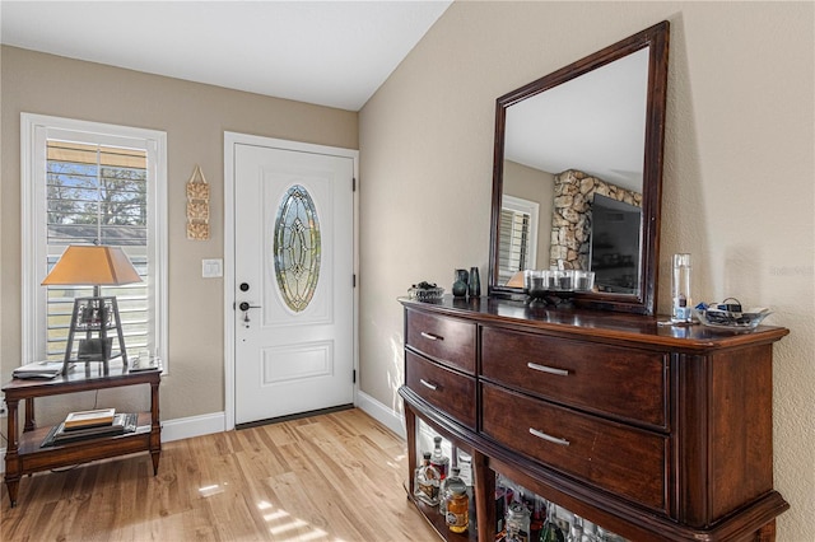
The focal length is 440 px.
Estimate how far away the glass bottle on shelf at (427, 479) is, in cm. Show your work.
Edges: (429, 452), (426, 505)
True size ≈ 26.2 cm
Size in the image = √((429 − 426)² + (505 − 452)²) = 53 px
Distance = focal length × true size / size in the image = 440 × 26.2 / 53 = 217.5 cm
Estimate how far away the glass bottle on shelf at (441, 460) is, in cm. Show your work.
Edges: (433, 437), (446, 478)
True size ≈ 21.1 cm
Size in the image = √((446 − 433)² + (478 − 437)²) = 43 px
Distance = focal length × true size / size in the image = 440 × 21.1 / 43 = 215.9 cm
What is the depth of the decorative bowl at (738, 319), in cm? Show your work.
Edges: (695, 314), (770, 314)
True size ≈ 19.9 cm
Size in the image = 770 − 695 = 75 px
Distance = focal length × true size / size in the image = 440 × 19.9 / 75 = 116.7 cm
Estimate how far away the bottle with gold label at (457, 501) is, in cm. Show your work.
Edges: (456, 468), (456, 534)
True size ≈ 29.0 cm
Size in the image = 534 − 468 = 66 px
Distance = focal length × true size / size in the image = 440 × 29.0 / 66 = 193.3 cm
